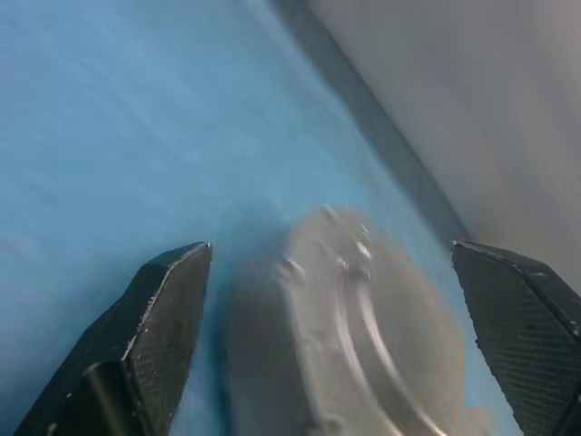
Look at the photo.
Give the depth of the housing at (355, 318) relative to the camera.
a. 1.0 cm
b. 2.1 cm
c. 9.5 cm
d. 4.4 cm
c
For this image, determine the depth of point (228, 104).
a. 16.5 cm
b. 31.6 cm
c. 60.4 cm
a
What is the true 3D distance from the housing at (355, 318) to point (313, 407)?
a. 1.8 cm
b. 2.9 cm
b
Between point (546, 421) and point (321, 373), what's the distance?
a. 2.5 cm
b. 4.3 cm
b
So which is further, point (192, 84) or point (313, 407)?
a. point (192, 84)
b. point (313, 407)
a
